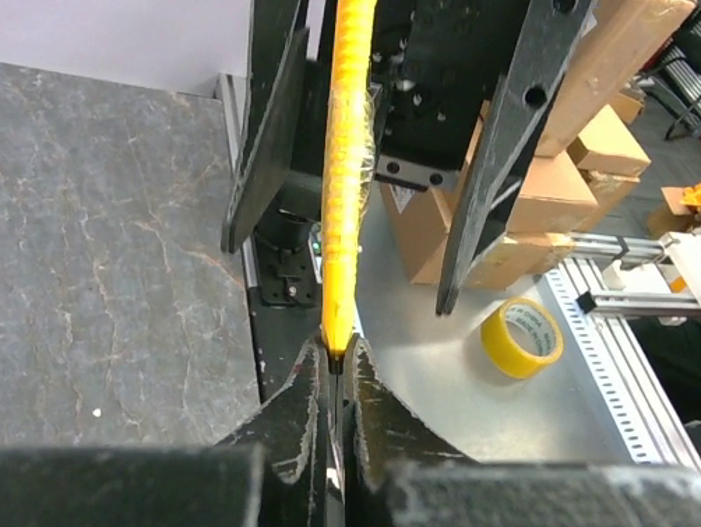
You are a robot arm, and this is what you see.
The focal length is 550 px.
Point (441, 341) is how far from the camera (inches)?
26.8 in

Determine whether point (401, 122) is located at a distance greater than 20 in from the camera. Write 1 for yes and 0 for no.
0

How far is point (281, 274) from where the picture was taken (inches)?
25.0 in

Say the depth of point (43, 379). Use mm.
478 mm

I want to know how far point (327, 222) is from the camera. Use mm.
136 mm

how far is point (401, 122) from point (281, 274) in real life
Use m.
0.414 m

